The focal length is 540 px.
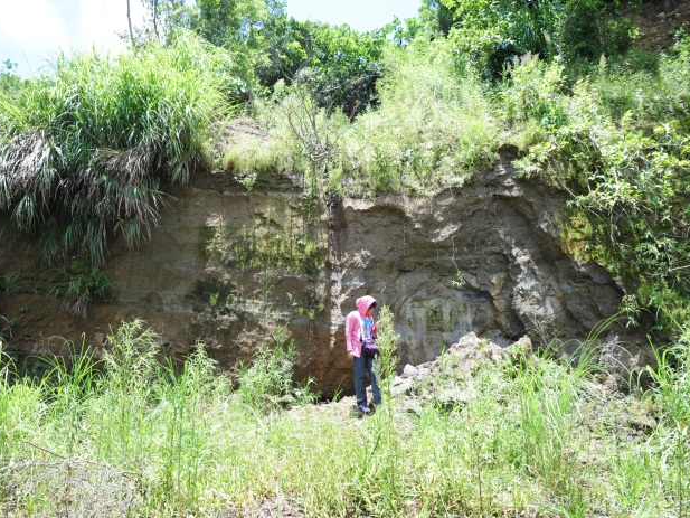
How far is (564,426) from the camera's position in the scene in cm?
329

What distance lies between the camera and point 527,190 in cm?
676

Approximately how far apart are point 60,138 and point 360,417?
16.9 ft

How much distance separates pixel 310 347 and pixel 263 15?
964cm

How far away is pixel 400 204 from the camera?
22.9 feet

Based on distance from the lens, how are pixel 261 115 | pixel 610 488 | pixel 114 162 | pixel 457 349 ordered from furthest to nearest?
pixel 261 115, pixel 114 162, pixel 457 349, pixel 610 488

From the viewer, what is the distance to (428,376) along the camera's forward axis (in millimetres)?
4962

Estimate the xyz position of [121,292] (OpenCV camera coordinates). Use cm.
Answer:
(-282, 42, 671)

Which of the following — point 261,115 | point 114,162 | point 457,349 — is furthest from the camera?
point 261,115

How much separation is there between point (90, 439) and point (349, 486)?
170 centimetres

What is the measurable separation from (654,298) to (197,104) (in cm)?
602

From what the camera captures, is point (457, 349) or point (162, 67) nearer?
point (457, 349)

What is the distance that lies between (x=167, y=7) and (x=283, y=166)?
24.1ft

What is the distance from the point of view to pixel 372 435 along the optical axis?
11.3ft

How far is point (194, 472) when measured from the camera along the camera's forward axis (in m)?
3.15

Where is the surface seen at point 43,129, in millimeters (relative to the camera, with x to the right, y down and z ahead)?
(-3907, -1679, 6869)

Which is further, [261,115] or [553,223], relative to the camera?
[261,115]

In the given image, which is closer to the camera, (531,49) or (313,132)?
(313,132)

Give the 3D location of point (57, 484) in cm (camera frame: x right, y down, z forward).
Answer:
(-160, 126, 295)

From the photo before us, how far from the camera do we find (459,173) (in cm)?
699

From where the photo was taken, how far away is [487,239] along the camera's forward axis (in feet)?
22.1

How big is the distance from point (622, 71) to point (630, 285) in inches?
154

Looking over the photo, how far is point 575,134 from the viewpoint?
22.1 feet
